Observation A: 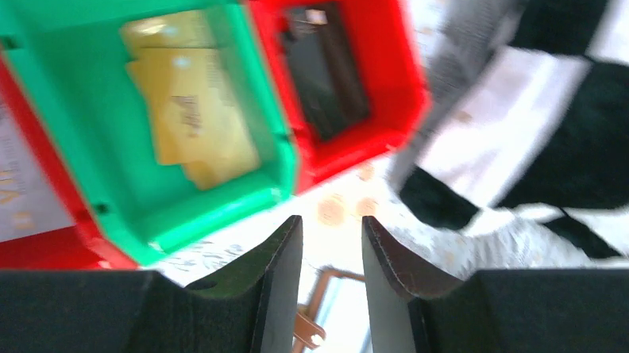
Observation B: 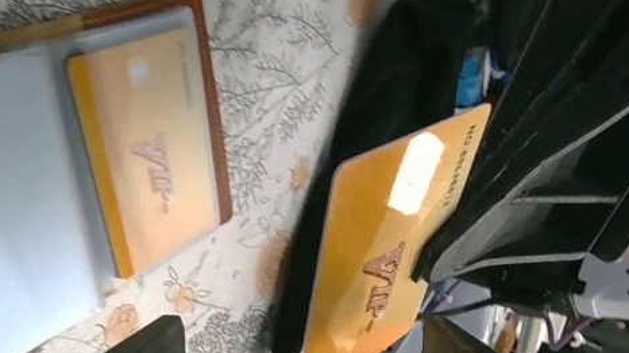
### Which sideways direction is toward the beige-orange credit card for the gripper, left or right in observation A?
Left.

